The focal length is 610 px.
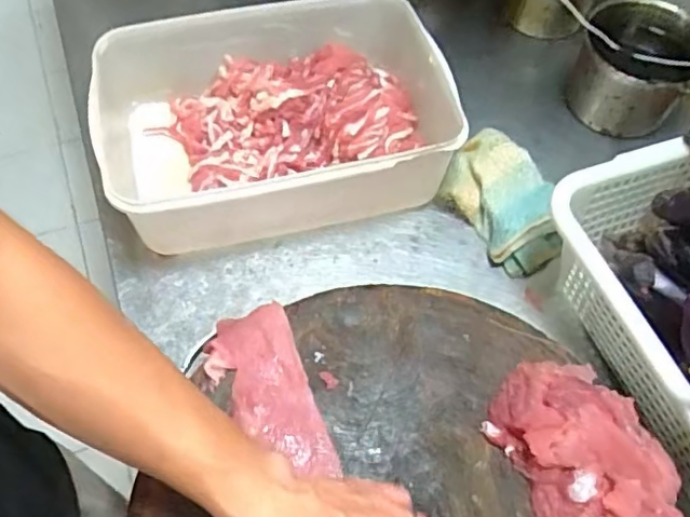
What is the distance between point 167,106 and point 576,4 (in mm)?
540

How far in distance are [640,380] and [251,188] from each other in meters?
0.413

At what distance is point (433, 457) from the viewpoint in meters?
0.501

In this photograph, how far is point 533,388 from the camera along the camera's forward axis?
1.656 feet

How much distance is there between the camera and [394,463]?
0.497 m

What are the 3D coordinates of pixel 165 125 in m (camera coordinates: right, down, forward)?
(-0.228, -0.169, 0.781)

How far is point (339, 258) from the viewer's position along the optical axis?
2.284ft

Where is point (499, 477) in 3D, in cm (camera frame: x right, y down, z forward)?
(12.5, 17.8, 49.7)

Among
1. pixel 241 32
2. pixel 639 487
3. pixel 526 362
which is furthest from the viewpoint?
pixel 241 32

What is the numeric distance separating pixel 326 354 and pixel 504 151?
0.350m

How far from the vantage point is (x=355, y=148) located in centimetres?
72.8

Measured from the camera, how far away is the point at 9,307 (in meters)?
0.326

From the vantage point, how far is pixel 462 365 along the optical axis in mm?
550

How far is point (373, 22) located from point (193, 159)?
0.884 ft

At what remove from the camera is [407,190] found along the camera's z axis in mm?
680

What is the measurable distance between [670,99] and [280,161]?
1.589 feet

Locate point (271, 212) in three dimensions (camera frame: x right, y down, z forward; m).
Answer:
(-0.077, -0.049, 0.644)

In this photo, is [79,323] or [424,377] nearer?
[79,323]

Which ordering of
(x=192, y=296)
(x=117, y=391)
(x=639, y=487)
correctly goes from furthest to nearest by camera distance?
1. (x=192, y=296)
2. (x=639, y=487)
3. (x=117, y=391)

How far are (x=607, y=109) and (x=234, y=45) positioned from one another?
1.566 ft

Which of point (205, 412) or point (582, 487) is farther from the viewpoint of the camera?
point (582, 487)

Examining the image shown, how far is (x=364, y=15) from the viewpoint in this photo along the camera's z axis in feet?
2.400
